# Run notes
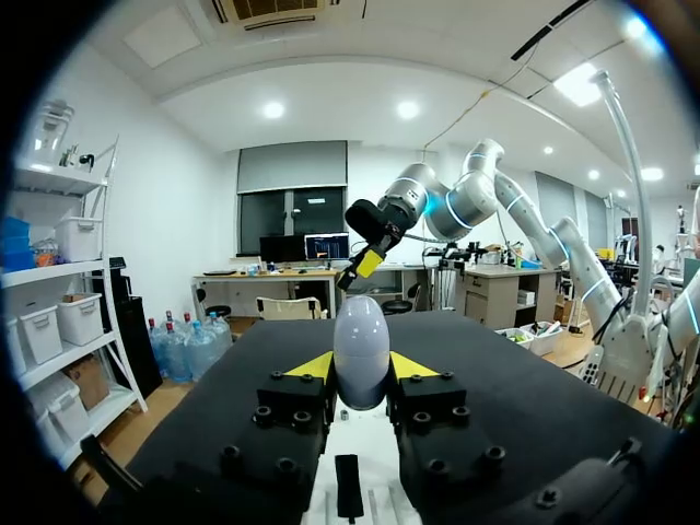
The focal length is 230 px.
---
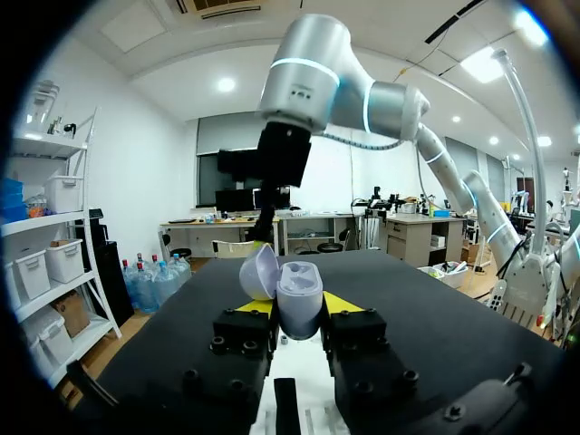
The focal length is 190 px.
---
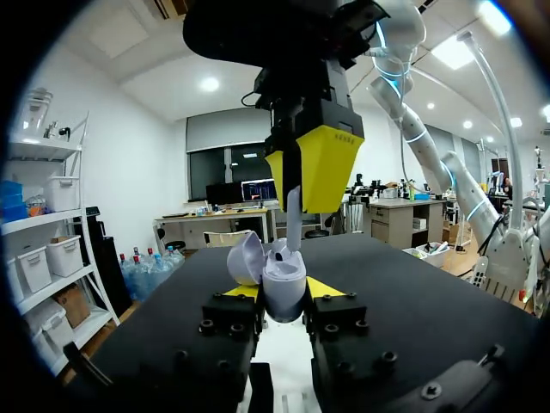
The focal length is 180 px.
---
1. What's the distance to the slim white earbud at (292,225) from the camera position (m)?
That's 0.09 metres.
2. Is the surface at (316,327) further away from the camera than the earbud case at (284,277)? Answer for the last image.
nope
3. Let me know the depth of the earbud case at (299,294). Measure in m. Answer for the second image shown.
Estimated at 0.09 metres.
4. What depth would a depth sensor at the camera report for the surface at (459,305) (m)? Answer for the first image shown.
Looks like 2.14 metres.
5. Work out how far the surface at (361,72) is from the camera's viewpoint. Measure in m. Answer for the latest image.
Looks like 1.68 metres.
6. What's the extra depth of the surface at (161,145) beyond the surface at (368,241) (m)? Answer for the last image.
It's 1.70 metres deeper.
